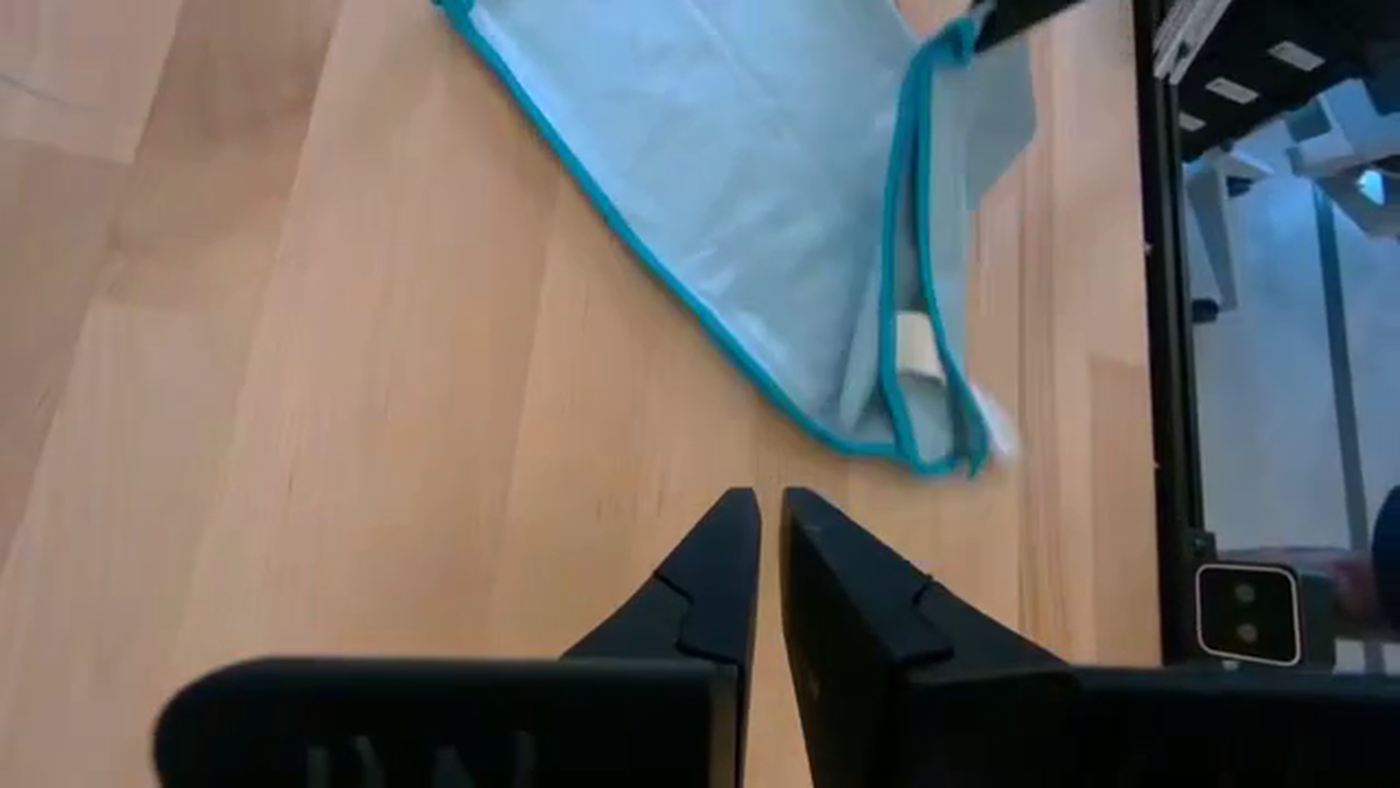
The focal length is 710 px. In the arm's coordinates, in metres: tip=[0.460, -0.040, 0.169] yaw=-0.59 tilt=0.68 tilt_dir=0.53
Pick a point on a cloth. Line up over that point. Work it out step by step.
Cloth: pixel (784, 141)
Going straight down, the gripper lands at: (583, 561)
Gap right in the image ≈ 0.085 m
Gap up in the image ≈ 0.193 m
Image right, in the arm's axes = (cos(yaw), sin(yaw)) = (cos(-0.59), sin(-0.59)) = (0.831, -0.556)
Image up, in the arm's axes = (-sin(yaw), cos(yaw)) = (0.556, 0.831)
Move = gap right * image right + gap up * image up = 0.085 * (0.831, -0.556) + 0.193 * (0.556, 0.831) = (0.178, 0.113) m
Target = tip + move = (0.460, -0.040) + (0.178, 0.113) = (0.638, 0.073) m
Distance to move = sqrt(0.178^2 + 0.113^2) = 0.211 m
Already lined up (within 0.02 m)? 0.211 >= 0.02, so no
